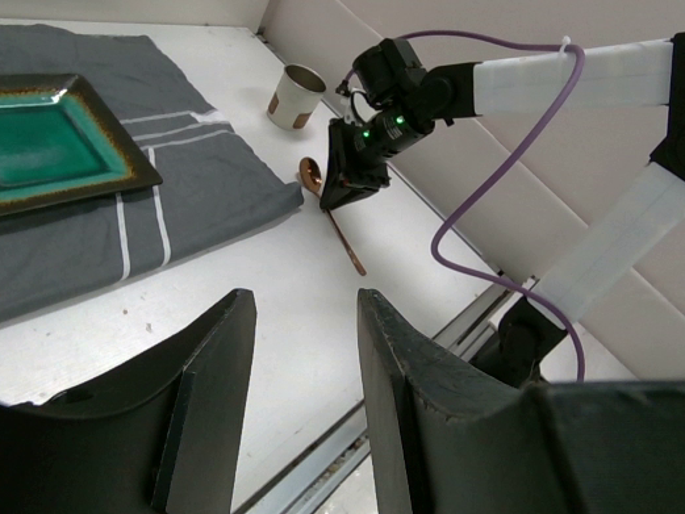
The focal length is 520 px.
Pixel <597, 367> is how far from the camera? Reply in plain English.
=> Roughly 81.5 cm from the viewpoint.
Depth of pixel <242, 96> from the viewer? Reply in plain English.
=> It's 84.0 cm away.
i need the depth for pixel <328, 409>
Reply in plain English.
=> The camera is 53.5 cm from pixel <328, 409>.
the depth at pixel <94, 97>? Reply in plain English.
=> It's 62.9 cm away.
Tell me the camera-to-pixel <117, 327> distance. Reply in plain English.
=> Around 47.5 cm.
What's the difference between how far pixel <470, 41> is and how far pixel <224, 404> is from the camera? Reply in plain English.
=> That's about 72.9 cm.
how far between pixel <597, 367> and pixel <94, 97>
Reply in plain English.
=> Roughly 82.3 cm in a straight line.
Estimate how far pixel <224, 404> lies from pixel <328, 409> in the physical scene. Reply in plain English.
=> They're about 44.8 cm apart.
